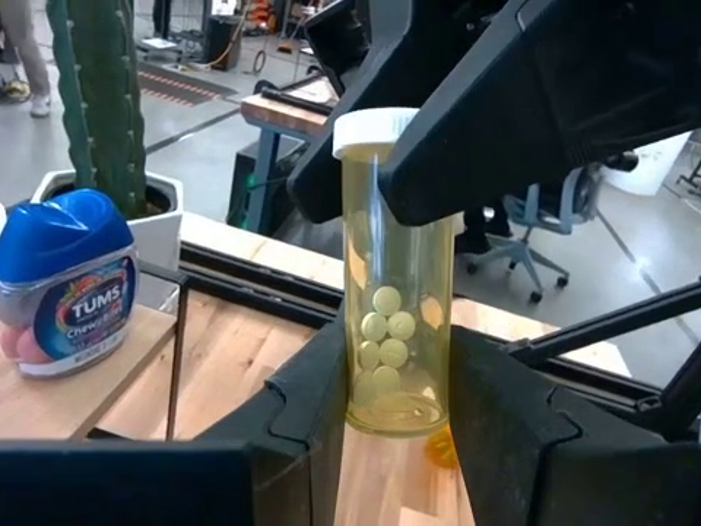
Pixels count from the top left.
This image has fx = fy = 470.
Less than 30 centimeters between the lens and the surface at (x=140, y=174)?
No.
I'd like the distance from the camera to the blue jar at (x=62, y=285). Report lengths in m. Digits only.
0.230
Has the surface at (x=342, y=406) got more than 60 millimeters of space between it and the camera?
Yes.
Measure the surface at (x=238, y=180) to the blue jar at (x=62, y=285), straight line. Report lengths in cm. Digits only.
194.9
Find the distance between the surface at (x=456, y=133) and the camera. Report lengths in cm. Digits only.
9.4
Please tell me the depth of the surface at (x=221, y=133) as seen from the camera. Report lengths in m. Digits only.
3.701
